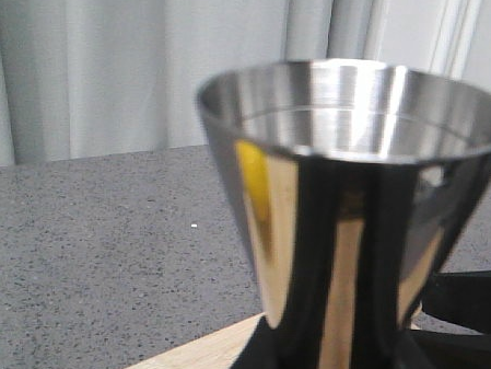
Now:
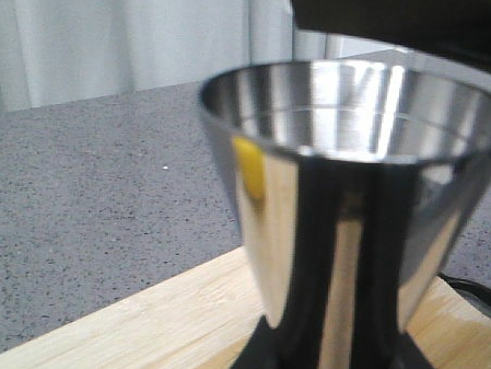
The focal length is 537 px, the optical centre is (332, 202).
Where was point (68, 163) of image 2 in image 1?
[102, 216]
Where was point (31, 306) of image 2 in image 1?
[58, 358]
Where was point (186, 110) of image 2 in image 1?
[216, 169]
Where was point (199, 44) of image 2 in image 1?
hidden
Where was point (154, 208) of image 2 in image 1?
[182, 266]
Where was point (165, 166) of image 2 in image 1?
[194, 224]
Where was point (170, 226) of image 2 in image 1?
[195, 284]
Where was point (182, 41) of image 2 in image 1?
hidden
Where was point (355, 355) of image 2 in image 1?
on the gripper
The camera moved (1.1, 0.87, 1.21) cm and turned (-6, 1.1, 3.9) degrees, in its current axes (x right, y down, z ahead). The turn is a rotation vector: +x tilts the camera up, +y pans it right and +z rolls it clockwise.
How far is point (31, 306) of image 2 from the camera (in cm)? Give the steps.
Same point in image 1: (58, 358)
Lens distortion: small
Corrected for the turn = (58, 358) rotated by (6, -1.1, -3.9) degrees = (62, 318)
Shift in x = 62 - 31 = 31 px
Pixels from centre = 62 - 332 = -270 px
Depth = (focal length * move right - pixels from centre * move ahead) / shift = (537 * 1.1 - (-270) * 1.21) / 31 = (590.7 - (-326.7)) / 31 = 917.4 / 31 = 29.6 cm
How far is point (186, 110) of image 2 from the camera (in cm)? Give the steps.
Same point in image 1: (216, 169)
Lens distortion: small
Corrected for the turn = (216, 169) rotated by (6, -1.1, -3.9) degrees = (200, 120)
Shift in x = 200 - 186 = 14 px
Pixels from centre = 200 - 332 = -132 px
Depth = (focal length * move right - pixels from centre * move ahead) / shift = (537 * 1.1 - (-132) * 1.21) / 14 = (590.7 - (-159.72)) / 14 = 750.42 / 14 = 53.6 cm
